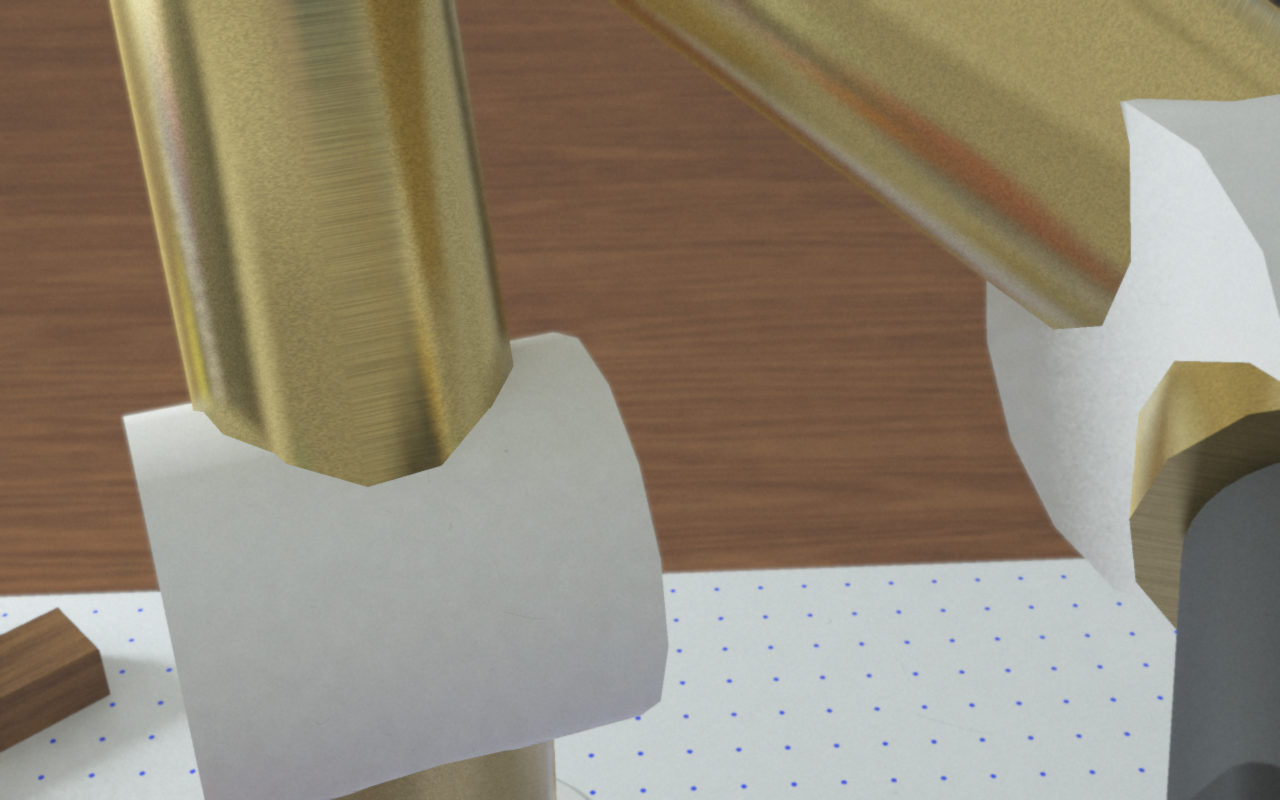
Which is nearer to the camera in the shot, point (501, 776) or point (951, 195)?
point (951, 195)

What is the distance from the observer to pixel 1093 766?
60.2 cm

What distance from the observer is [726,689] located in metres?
0.635

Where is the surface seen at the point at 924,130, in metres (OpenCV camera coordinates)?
(0.057, -0.054, 0.335)

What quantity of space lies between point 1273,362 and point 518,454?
6.86 inches

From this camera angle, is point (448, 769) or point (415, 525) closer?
point (415, 525)

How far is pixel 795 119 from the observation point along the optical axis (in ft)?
1.168

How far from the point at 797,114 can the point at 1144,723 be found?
1.166 feet

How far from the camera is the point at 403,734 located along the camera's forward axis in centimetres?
39.4

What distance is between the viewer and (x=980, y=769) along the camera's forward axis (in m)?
0.600

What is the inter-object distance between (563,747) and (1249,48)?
1.229 feet

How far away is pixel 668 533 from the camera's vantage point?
1.894m

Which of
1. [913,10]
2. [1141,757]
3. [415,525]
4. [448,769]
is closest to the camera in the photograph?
[913,10]

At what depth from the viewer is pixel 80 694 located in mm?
622

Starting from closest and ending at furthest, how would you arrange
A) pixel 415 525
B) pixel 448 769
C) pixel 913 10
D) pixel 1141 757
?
pixel 913 10 < pixel 415 525 < pixel 448 769 < pixel 1141 757

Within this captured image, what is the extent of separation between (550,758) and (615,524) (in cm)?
10.0

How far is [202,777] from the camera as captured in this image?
37.8cm

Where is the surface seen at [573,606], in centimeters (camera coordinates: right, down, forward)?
(-1.6, 4.8, 39.5)

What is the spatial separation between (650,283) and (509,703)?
1974 mm

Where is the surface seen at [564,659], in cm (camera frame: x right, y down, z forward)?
(-1.8, 6.1, 39.8)

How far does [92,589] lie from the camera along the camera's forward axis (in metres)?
1.817

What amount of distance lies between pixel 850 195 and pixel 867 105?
2.274 meters

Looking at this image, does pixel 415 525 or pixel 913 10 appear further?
pixel 415 525
